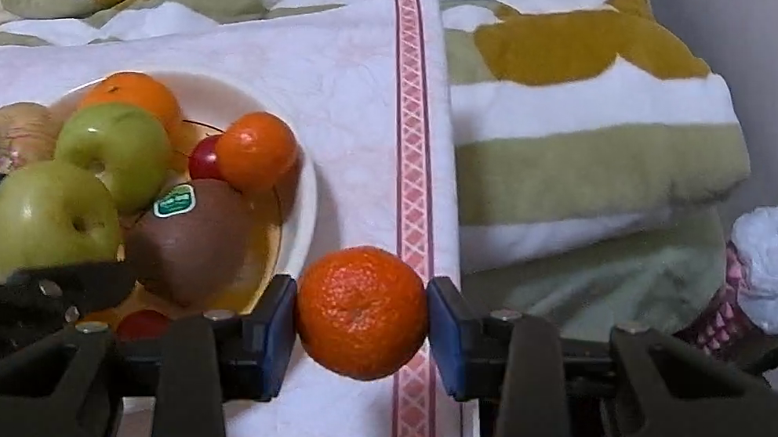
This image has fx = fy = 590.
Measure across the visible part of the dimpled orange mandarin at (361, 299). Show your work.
Physical size ≈ 3.3 cm
Edge pixels: (361, 247), (361, 381)
Size in pixels = 381 - 247 = 134 px
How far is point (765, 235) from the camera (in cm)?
56.2
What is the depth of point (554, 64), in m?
0.51
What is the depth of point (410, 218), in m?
0.28
